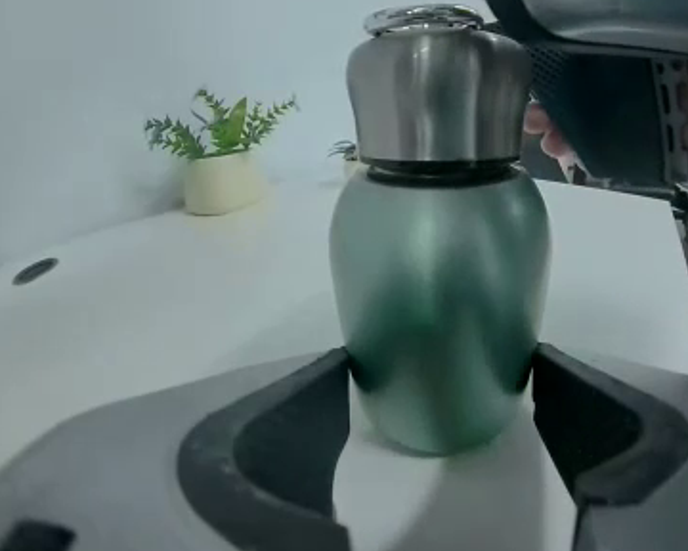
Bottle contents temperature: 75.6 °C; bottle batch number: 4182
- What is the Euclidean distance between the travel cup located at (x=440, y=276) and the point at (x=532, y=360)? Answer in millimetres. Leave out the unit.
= 51
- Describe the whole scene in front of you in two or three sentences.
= A rounded bottle with a metallic lid stands upright on a pale tabletop between my gripper's dark jaws. Behind it, a leafy plant sits in a light pot near a plain wall, and another small plant is partly hidden by the bottle. At the upper right there is some dark equipment, with part of a person's hand visible beside it.
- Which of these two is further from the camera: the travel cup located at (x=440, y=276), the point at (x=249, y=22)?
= point at (x=249, y=22)
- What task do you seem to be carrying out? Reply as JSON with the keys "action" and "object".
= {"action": "grasping", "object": "bottle"}
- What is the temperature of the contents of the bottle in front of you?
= 75.6 °C
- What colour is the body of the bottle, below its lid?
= The body of the bottle is green.
